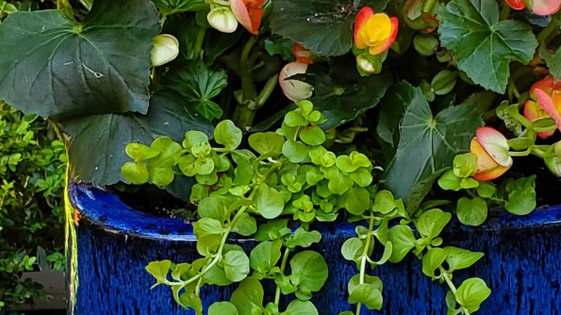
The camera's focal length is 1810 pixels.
The trailing vine at [287, 305] sits 112.5 cm from the camera.
The range from the camera to the dark green leaf at [122, 130] is 118.9 cm.
